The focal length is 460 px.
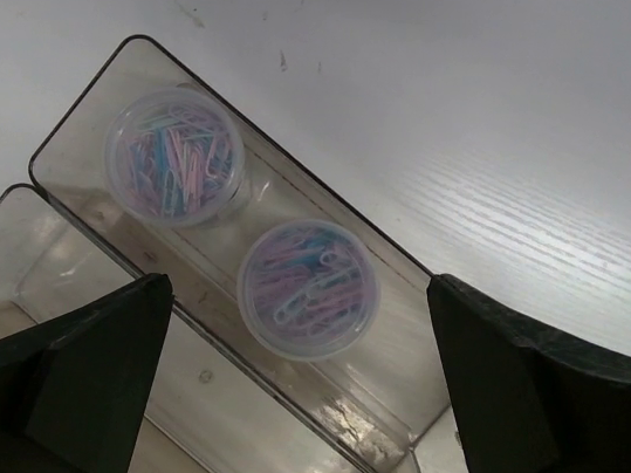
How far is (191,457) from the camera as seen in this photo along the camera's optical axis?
9.76 inches

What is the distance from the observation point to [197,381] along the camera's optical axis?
0.247 m

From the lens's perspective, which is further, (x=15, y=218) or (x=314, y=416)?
(x=314, y=416)

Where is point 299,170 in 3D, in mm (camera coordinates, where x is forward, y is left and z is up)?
(241, 9, 35)

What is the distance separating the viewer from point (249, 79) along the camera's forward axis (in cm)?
24.0

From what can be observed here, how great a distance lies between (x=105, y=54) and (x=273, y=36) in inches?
3.59

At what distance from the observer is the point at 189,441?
24.8cm

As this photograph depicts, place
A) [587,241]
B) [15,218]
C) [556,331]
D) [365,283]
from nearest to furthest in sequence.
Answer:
[556,331], [365,283], [15,218], [587,241]

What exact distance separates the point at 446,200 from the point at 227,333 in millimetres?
135

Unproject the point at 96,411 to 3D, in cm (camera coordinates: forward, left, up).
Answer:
(10.1, 4.8, -3.9)

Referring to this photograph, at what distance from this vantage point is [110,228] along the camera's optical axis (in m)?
0.246

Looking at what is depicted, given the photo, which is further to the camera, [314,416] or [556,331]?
[314,416]

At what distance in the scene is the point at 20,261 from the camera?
24.5cm

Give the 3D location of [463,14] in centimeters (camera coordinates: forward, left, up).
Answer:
(23.5, -7.6, 11.5)

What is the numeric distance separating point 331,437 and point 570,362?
0.499 feet

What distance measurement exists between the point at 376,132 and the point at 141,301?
0.155 metres

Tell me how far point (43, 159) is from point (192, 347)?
117 mm

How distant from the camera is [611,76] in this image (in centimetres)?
23.3

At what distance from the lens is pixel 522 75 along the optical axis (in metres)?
0.234

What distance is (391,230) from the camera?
0.785 ft

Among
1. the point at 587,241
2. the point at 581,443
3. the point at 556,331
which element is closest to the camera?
the point at 581,443

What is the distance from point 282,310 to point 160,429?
114mm

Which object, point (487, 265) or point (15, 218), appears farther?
point (487, 265)
